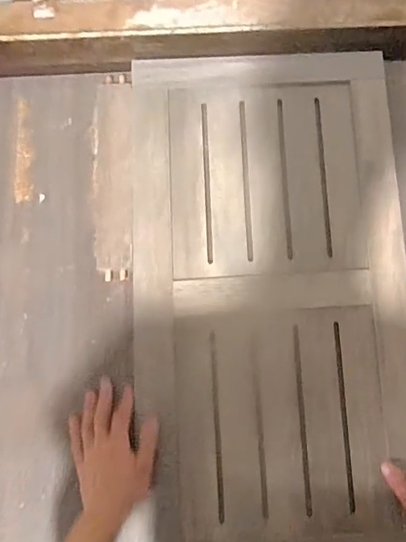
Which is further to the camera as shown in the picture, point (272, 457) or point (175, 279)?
point (175, 279)

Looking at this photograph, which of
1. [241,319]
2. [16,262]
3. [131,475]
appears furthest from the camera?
[16,262]

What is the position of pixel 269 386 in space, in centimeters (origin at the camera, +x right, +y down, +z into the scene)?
(9.4, 16.1, 56.1)

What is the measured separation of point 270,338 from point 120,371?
0.212 m

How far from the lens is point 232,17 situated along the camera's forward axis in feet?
2.386

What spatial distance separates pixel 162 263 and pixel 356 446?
0.373 m

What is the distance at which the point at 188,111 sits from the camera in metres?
0.692

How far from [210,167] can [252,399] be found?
349 millimetres

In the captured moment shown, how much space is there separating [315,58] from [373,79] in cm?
9.6

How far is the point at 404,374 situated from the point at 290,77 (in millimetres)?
480

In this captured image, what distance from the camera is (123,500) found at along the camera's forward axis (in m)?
0.488

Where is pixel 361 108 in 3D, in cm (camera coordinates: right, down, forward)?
(24.3, -24.1, 63.5)

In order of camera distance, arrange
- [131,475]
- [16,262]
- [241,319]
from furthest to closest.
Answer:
[16,262], [241,319], [131,475]

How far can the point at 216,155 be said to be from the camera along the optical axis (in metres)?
0.671

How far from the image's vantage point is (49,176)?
0.710 metres

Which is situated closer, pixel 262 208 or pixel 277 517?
pixel 277 517

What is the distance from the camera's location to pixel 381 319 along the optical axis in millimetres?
555

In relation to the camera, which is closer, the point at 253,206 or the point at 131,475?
the point at 131,475

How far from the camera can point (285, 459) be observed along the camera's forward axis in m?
0.532

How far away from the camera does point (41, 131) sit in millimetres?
728

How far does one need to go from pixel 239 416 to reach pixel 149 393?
127 mm

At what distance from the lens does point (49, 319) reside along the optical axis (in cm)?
64.2

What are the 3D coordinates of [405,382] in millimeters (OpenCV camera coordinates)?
(280, 155, 531)
